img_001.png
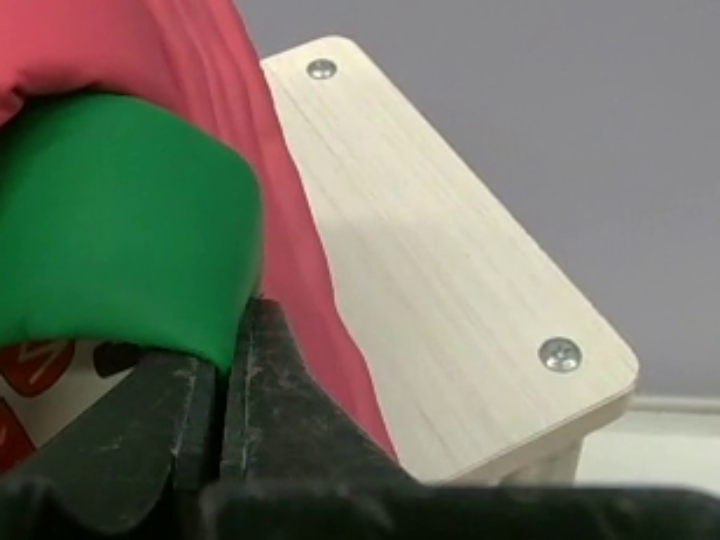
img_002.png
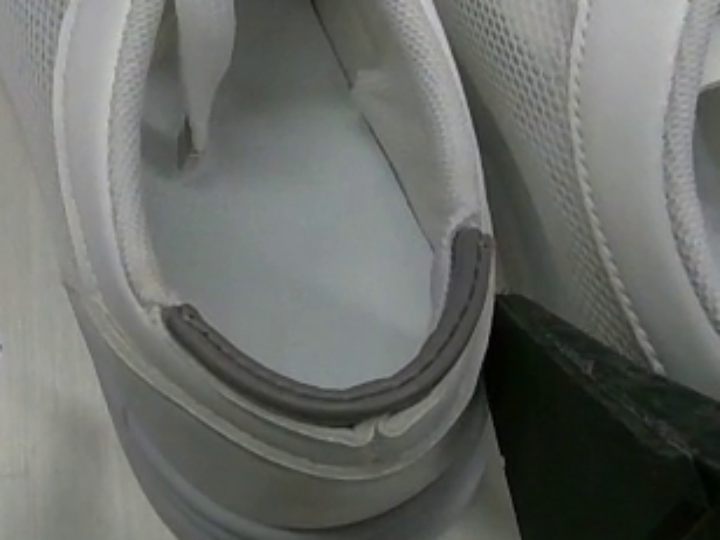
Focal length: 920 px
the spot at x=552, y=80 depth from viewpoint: 0.145 meters
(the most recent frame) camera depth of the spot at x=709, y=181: 0.171 meters
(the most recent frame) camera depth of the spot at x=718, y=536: 0.076 meters
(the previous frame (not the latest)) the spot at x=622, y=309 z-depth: 0.606 meters
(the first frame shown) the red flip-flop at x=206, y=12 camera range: 0.150 meters
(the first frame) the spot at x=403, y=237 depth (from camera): 0.312 meters
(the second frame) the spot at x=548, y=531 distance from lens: 0.121 meters
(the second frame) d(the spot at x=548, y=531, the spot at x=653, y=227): 0.044 meters
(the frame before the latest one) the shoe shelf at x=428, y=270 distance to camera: 0.302 meters
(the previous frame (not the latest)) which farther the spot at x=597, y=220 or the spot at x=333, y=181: The spot at x=597, y=220
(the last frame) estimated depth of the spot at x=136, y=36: 0.122 meters
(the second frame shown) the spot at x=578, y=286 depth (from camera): 0.148 meters
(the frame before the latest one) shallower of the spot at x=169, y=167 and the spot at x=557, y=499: The spot at x=557, y=499
